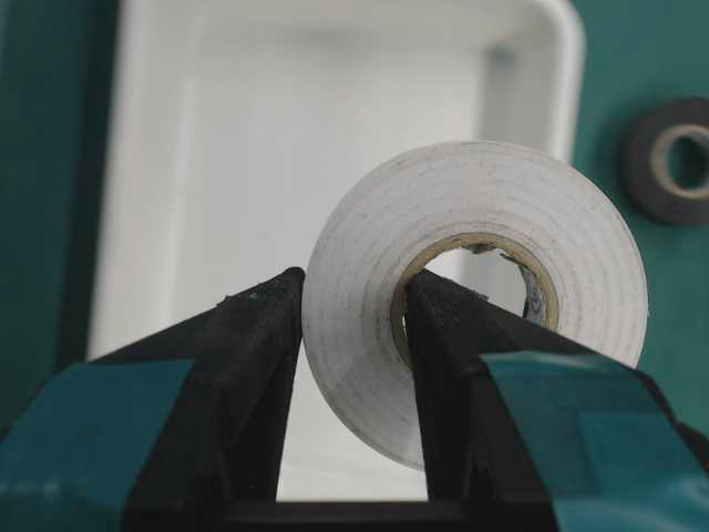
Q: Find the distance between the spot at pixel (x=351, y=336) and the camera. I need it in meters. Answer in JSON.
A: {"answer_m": 0.147}
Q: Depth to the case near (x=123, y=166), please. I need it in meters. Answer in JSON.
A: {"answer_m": 0.356}
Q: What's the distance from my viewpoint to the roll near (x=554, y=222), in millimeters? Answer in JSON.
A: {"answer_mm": 141}
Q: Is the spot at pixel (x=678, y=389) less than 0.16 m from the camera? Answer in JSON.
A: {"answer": false}
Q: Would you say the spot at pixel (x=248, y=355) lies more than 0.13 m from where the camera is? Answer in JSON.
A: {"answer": false}
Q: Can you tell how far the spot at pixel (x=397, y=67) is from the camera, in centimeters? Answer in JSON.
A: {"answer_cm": 38.7}
